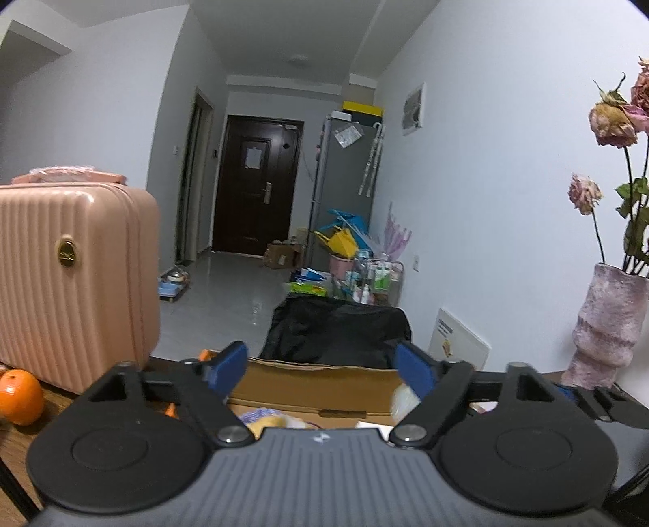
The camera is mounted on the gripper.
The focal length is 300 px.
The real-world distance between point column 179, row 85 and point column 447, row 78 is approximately 235cm.
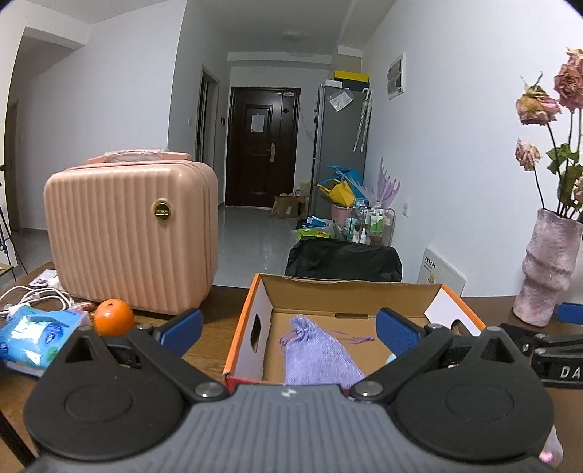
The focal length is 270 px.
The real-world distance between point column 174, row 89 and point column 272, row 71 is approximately 244cm.
